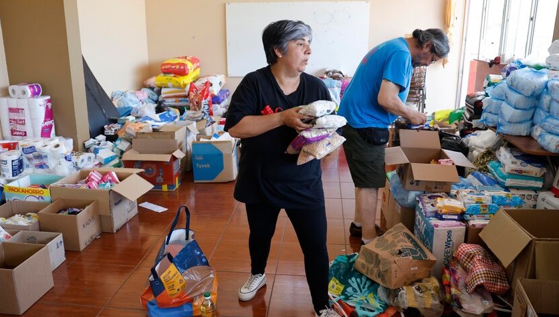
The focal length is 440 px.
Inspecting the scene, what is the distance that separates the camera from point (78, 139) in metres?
3.84

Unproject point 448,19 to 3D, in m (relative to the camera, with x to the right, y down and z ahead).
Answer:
(2.34, -1.92, 6.06)

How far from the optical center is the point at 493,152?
3.04m

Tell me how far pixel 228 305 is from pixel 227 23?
199 inches

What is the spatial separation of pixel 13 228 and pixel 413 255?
2.31 m

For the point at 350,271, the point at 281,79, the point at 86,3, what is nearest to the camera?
the point at 281,79

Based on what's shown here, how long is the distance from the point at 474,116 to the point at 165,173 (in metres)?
2.74

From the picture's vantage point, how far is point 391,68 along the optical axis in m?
2.34

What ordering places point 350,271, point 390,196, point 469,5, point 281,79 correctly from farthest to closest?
point 469,5 → point 390,196 → point 350,271 → point 281,79

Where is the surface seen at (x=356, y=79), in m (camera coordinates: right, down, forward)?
(0.45, -0.46, 2.56)

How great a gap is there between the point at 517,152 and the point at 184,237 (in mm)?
2018

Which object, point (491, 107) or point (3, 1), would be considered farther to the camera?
point (3, 1)

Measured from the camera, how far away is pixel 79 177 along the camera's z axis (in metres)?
3.39

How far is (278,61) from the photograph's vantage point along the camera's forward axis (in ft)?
5.84

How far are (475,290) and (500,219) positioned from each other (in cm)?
35

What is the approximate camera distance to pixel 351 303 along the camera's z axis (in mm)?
2175

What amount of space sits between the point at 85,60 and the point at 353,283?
398 cm

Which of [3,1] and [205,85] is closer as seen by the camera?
[3,1]

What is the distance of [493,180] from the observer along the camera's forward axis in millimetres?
2703

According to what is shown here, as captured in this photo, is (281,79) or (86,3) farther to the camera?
(86,3)

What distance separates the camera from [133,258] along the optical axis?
2.71m

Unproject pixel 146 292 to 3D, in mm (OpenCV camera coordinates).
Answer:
(-651, 654, 2139)

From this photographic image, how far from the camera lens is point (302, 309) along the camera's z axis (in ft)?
7.18
